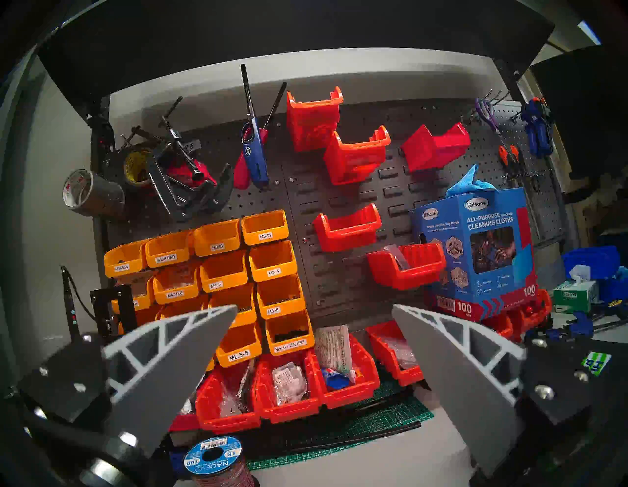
* **depth at the bins near (285, 305):** 47.4 cm
* **line length the point at (318, 234) to the bins near (285, 305):** 16.5 cm
* **the point at (161, 378) observed depth:** 6.5 cm
* **the point at (318, 234) distance to camera:** 51.9 cm
* **less depth (the point at (480, 170) vs the point at (316, 329)):** the point at (316, 329)
* **the point at (161, 378) / the point at (447, 162) distance:** 67.8 cm
* **the point at (128, 313) camera depth:** 39.7 cm
